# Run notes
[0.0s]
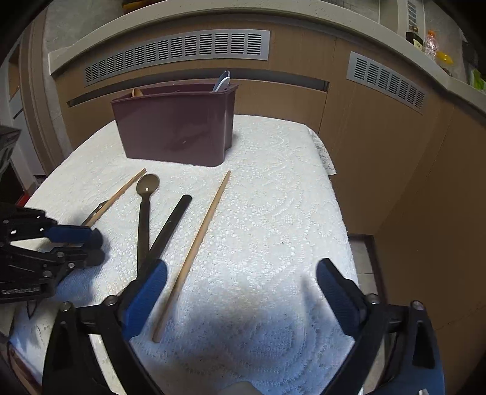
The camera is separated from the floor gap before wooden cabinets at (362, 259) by 713 mm.
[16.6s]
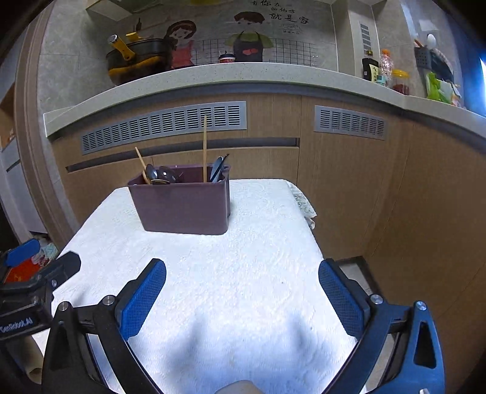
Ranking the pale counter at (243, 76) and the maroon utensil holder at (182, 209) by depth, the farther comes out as the pale counter.
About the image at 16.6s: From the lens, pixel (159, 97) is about 420 mm away.
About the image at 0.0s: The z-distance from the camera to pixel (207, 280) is 140 mm.
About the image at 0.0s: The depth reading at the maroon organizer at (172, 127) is 217 mm.
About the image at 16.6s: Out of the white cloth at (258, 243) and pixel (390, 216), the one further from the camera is pixel (390, 216).
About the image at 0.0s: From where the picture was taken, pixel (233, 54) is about 323 mm away.
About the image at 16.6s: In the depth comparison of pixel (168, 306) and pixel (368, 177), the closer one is pixel (168, 306).
